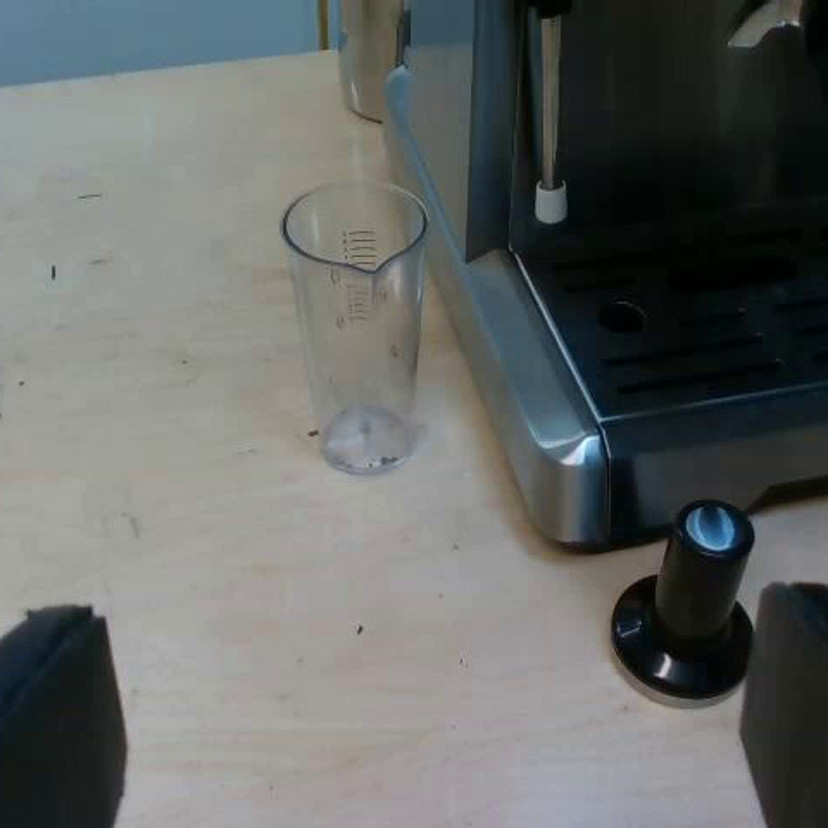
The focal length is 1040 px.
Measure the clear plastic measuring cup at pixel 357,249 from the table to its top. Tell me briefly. It stands 4.4 inches high.
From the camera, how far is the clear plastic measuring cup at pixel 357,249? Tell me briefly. It's about 15.8 inches away.
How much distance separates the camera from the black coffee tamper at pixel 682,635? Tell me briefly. Around 14.0 inches.
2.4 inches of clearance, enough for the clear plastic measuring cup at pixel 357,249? yes
